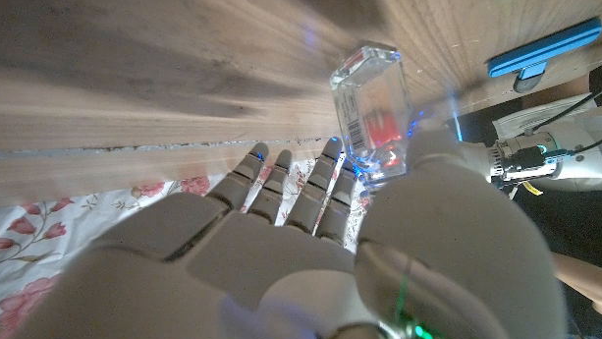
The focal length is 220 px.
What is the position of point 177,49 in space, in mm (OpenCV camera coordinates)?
(-53, -48, 98)

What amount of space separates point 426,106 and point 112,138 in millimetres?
431

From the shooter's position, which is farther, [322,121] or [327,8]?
[322,121]

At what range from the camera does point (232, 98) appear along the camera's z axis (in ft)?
0.517

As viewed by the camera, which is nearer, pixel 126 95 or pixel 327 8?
pixel 327 8

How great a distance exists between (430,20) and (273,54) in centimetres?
9.0

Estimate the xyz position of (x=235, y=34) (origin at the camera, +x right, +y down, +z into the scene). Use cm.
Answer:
(-2.8, -5.4, 9.7)

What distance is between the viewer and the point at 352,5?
9.7cm

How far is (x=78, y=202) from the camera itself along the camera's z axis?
363 mm

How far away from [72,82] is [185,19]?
0.063 metres

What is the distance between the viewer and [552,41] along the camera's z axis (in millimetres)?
187

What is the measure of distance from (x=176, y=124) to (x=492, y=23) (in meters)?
0.235

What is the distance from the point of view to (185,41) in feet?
0.309

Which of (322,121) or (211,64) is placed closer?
(211,64)

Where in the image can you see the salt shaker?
(372, 115)

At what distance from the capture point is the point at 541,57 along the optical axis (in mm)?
199

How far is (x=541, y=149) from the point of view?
269 millimetres

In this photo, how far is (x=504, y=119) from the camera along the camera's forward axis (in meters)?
0.870
